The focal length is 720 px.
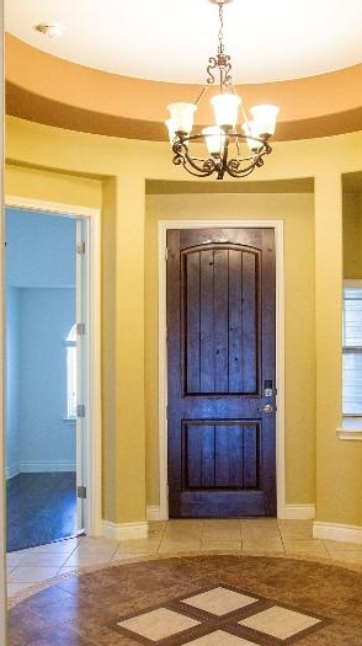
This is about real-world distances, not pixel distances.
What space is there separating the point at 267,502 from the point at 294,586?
144 centimetres

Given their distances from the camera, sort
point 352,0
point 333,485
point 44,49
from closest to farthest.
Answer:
point 352,0 < point 44,49 < point 333,485

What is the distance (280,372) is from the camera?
5.48 meters

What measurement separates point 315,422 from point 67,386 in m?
3.51

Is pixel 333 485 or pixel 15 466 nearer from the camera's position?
pixel 333 485

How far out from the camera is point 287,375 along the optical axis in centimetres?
549

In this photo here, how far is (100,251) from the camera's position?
521 centimetres

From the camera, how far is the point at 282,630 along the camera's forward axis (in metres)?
3.46

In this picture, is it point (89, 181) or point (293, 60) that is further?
point (89, 181)

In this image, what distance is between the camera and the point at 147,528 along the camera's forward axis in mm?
5149

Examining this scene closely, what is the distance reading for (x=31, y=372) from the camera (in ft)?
25.9

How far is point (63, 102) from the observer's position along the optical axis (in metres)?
4.33

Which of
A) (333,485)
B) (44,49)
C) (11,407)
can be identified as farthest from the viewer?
(11,407)

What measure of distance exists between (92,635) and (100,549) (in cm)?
140

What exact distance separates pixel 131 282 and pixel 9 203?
0.99m

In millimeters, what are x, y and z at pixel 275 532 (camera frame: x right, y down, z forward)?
(674, 1496, 5155)

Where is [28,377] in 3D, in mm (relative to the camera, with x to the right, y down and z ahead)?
(-1642, 585, 7891)

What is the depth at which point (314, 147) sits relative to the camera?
199 inches

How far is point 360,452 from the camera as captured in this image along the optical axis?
484 cm

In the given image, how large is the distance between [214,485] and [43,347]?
3148 millimetres

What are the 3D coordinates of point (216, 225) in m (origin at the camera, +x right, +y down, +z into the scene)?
(0.27, -0.74, 5.50)

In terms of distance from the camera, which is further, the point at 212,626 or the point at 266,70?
the point at 266,70

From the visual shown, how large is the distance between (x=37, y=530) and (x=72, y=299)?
324 centimetres
